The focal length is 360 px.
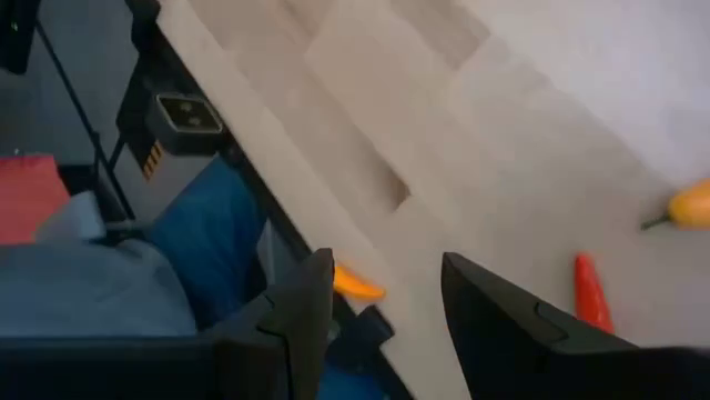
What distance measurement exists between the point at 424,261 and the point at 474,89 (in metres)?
0.104

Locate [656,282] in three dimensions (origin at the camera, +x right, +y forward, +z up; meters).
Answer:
(0.135, 0.161, -0.036)

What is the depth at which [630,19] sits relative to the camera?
159 mm

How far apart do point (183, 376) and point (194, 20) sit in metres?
0.370

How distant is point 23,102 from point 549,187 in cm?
370.1

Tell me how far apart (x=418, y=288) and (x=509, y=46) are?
14.7 cm

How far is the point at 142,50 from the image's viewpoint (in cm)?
37.9

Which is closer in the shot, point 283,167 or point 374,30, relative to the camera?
point 374,30

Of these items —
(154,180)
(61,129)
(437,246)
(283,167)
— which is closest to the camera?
(437,246)

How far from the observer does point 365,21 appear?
232 millimetres

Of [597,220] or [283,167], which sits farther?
[283,167]

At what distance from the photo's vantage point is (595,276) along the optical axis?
171 mm

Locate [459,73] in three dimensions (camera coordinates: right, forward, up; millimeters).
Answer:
(58, 202, 73)

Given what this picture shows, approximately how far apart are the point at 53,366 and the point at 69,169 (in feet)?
9.458

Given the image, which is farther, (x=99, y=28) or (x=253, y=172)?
(x=99, y=28)

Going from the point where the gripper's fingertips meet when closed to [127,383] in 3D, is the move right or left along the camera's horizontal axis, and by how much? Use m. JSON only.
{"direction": "left", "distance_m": 0.034}

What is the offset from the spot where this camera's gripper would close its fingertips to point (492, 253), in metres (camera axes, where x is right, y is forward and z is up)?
(0.065, 0.091, -0.009)

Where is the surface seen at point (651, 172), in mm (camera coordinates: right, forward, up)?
(131, 159, 14)

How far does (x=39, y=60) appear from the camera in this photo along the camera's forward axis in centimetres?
251.1

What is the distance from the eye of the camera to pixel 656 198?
0.159 metres

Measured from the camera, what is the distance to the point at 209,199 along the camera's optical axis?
0.735 metres

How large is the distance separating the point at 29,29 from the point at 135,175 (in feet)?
5.450

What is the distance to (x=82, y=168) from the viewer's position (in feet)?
7.573

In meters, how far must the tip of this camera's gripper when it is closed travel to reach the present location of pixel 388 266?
0.131

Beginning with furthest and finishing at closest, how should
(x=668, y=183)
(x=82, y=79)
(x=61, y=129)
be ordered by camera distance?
(x=61, y=129) > (x=82, y=79) > (x=668, y=183)

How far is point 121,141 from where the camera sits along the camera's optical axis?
6.851ft

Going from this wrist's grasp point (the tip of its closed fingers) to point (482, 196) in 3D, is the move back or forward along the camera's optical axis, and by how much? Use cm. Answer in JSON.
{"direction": "forward", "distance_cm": 9.2}
